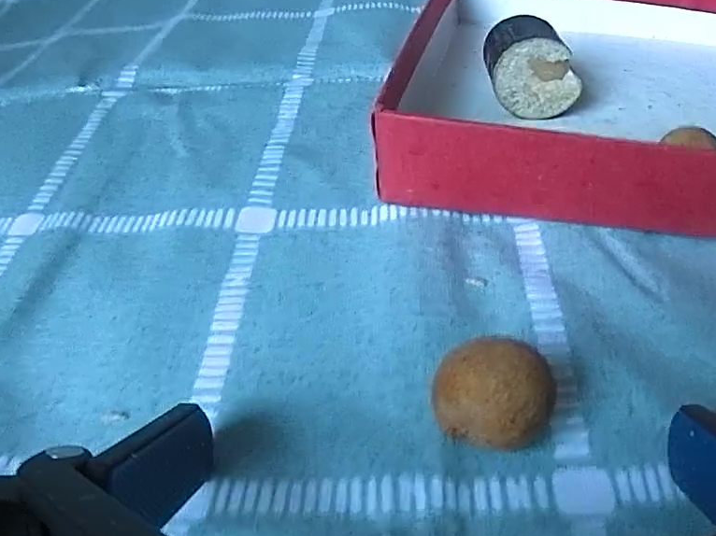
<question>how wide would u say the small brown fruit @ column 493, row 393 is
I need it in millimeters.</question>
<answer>About 28 mm</answer>
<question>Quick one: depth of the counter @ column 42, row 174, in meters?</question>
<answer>About 0.252 m</answer>
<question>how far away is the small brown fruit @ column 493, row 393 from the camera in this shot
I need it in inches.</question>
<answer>About 5.7 in</answer>
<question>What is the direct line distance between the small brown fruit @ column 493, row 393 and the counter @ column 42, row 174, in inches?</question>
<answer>About 8.4 in</answer>
